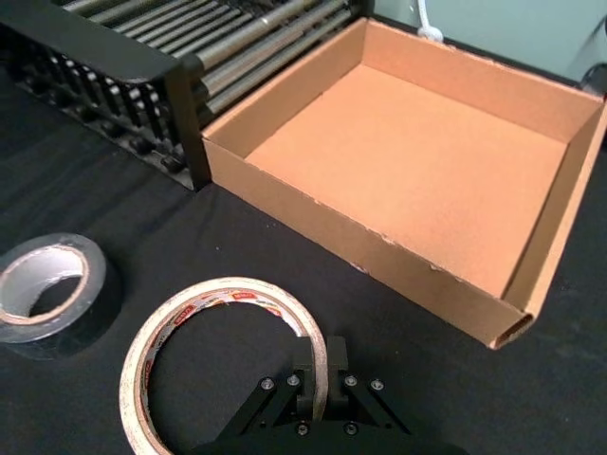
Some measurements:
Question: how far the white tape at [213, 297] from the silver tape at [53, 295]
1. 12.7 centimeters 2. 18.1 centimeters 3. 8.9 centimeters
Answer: 3.

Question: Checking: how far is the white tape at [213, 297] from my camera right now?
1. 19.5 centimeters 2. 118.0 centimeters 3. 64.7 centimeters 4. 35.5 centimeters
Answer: 1.

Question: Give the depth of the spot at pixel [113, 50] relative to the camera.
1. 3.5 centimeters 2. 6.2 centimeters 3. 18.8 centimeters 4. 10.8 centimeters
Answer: 3.

